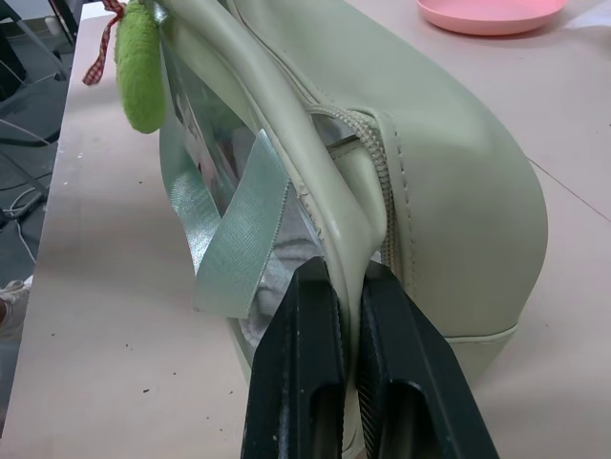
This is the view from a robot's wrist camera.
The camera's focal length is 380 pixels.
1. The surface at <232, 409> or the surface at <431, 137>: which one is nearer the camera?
the surface at <431, 137>
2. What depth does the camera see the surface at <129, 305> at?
233 millimeters
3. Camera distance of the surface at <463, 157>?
93 millimeters
